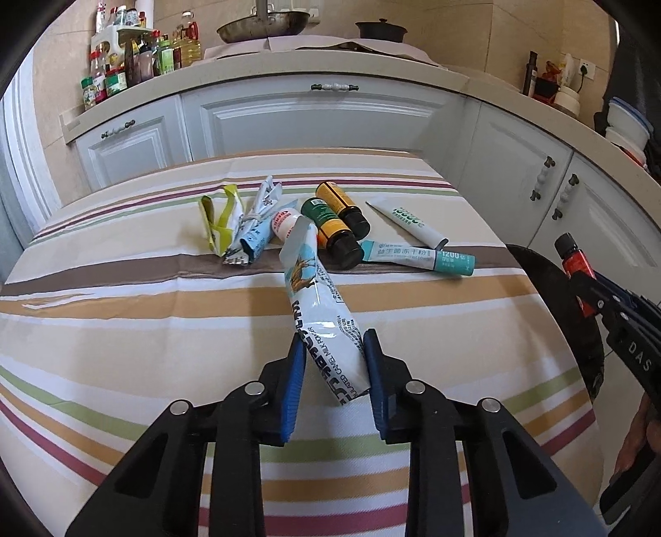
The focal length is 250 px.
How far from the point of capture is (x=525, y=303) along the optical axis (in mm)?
166

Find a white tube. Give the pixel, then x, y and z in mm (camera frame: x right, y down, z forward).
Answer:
[407,219], at (65, -51, 215)

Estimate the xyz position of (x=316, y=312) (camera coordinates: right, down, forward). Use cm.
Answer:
(-0.8, 1.6, 11.6)

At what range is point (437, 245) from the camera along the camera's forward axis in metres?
0.189

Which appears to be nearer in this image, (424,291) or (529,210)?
(424,291)

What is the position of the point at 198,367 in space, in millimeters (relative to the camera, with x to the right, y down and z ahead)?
(-78, 52, 125)

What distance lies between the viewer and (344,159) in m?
0.330

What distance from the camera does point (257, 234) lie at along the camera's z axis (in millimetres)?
177

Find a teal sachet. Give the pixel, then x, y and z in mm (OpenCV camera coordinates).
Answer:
[417,256], at (61, -15, 178)

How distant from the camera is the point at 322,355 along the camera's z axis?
106 millimetres

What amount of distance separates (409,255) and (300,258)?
0.289ft

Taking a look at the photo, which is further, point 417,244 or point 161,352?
point 417,244

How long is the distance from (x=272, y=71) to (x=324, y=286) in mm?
597

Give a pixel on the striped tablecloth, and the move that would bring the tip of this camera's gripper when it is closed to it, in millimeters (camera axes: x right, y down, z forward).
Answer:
[124, 331], offset (-150, 4, 2)

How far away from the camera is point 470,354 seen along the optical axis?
13.8 cm

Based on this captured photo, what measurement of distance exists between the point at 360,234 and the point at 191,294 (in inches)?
5.44

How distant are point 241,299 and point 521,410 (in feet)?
0.646

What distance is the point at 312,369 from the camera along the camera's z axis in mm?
131

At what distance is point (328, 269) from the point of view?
18.2cm

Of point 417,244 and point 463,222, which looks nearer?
point 417,244

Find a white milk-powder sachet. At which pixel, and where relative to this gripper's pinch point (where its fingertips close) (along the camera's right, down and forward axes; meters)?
(314, 298), offset (-0.009, -0.025, -0.011)
